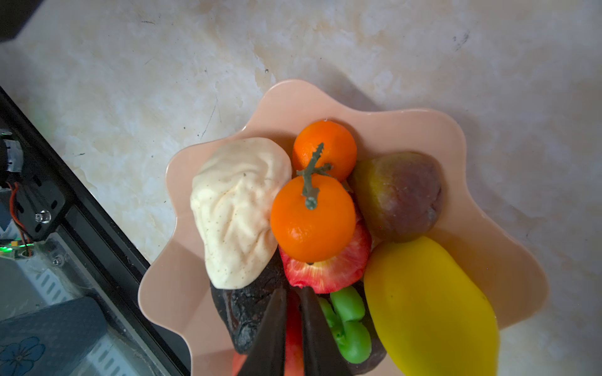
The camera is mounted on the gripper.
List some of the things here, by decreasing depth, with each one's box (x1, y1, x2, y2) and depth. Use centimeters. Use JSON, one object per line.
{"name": "pink scalloped bowl", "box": [139, 80, 548, 376], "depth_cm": 16.6}
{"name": "green pea pod", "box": [319, 286, 372, 364], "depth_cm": 13.0}
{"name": "red apple", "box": [279, 209, 372, 294], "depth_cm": 12.9}
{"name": "brown green fig", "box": [348, 152, 443, 242], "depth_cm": 11.5}
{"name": "cream-colored fake food", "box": [191, 138, 292, 289], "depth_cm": 11.3}
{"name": "yellow mango", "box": [364, 237, 499, 376], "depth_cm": 9.9}

